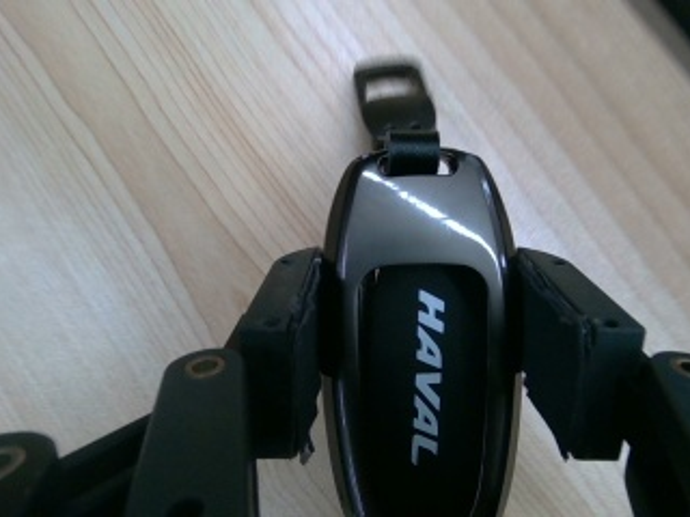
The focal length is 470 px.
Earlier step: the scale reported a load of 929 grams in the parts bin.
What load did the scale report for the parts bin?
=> The scale reported 929 grams.
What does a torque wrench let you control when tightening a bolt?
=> It lets you control how much torque is applied to the bolt.
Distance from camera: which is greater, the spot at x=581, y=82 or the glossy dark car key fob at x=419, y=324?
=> The spot at x=581, y=82.
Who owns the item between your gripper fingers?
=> I can't tell who owns it from a photo.
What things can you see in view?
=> I can see a dark key fob with a strap and clasp, two black gripper fingers and a light wood-grain surface.
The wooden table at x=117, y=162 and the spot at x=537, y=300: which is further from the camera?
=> The wooden table at x=117, y=162.
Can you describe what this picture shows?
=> Two black gripper fingers are on either side of a glossy dark key fob marked HAVAL, above a light wood-grain surface.
